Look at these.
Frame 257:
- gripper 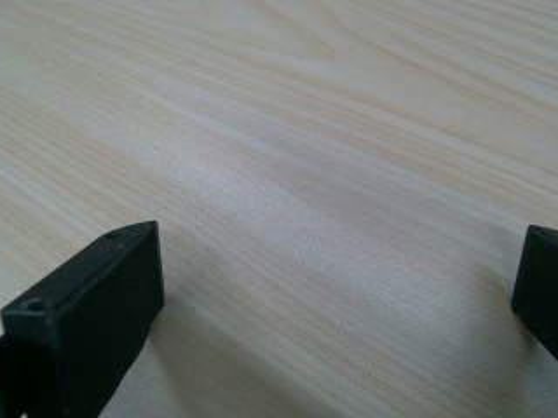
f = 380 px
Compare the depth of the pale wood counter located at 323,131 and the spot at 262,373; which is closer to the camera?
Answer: The spot at 262,373, it seems.
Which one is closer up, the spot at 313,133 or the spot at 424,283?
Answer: The spot at 424,283 is the nearer one.
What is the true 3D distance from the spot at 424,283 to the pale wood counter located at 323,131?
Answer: About 57 mm apart.
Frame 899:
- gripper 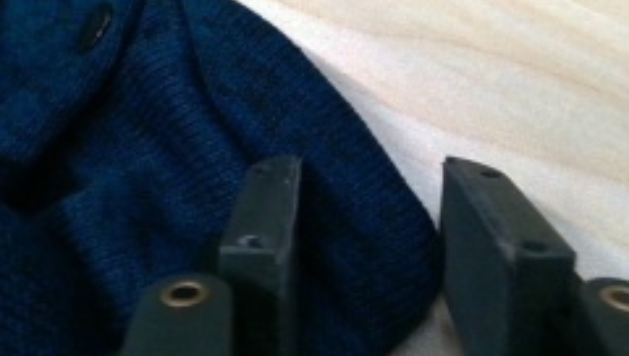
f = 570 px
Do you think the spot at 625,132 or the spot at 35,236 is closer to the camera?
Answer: Looks like the spot at 35,236.
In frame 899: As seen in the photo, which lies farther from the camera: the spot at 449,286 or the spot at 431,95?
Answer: Farther: the spot at 431,95
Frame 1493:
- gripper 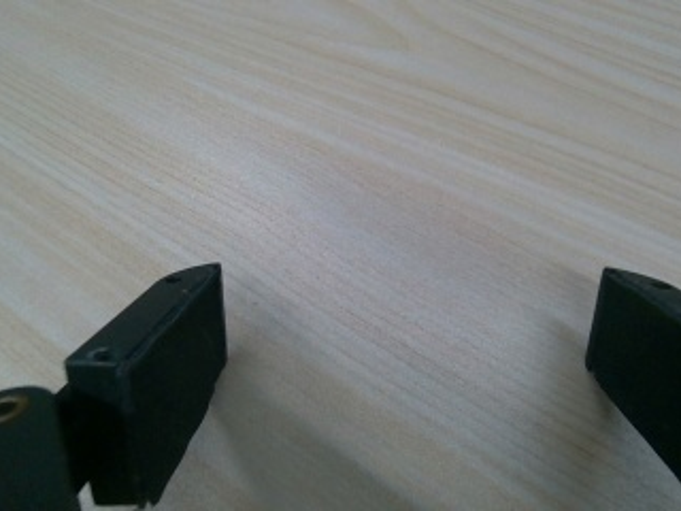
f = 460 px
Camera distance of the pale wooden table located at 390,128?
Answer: Looks like 136 mm.
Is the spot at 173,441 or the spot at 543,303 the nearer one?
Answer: It's the spot at 173,441.
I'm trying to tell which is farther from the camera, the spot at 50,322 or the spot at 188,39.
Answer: The spot at 188,39 is further away.
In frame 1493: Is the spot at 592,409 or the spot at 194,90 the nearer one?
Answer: The spot at 592,409, by the look of it.
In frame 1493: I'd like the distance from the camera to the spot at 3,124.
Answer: 144 mm.
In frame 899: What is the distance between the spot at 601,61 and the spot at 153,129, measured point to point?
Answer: Just about 98 mm.
